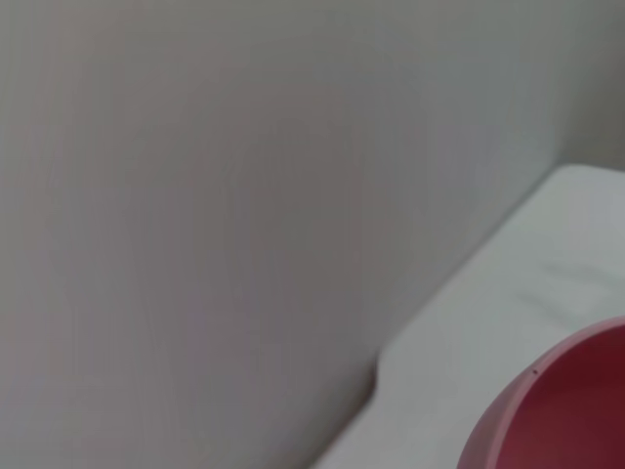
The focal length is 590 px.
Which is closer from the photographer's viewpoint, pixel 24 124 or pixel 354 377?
pixel 24 124

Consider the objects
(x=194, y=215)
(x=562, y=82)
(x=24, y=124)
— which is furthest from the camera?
(x=562, y=82)

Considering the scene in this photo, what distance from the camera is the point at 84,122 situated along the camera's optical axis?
0.264 meters

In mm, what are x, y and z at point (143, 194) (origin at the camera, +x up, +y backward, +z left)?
(21, -300, 82)

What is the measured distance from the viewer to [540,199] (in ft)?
2.107

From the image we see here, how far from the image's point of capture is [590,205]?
0.614 m

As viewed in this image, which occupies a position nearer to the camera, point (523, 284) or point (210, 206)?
point (210, 206)

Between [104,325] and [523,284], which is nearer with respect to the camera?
[104,325]

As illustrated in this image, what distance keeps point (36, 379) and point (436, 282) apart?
1.175ft

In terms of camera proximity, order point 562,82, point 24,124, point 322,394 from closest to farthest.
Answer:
point 24,124 < point 322,394 < point 562,82

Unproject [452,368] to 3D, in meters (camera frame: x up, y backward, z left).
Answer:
(-0.101, -0.459, -0.113)

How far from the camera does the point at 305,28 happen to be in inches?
13.12

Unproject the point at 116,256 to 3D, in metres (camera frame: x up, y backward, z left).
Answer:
(-0.010, -0.299, 0.095)

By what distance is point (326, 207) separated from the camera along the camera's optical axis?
40.4cm

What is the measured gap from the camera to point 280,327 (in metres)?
0.401

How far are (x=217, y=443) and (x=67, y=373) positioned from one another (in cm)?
12.2

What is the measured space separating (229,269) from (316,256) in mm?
77

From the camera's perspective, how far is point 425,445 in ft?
1.332

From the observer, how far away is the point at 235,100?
31.8 cm

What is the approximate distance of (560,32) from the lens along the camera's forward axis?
0.576 metres

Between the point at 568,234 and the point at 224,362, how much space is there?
1.238 feet

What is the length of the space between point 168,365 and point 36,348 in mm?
78

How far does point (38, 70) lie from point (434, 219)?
0.353 meters
